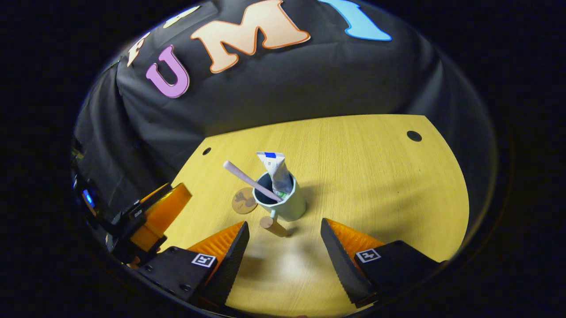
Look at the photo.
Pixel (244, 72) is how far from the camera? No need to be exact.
about 38 centimetres

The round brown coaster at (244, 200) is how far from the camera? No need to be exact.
about 33 centimetres

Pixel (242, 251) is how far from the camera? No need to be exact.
about 10 centimetres

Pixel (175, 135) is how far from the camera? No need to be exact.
about 65 centimetres

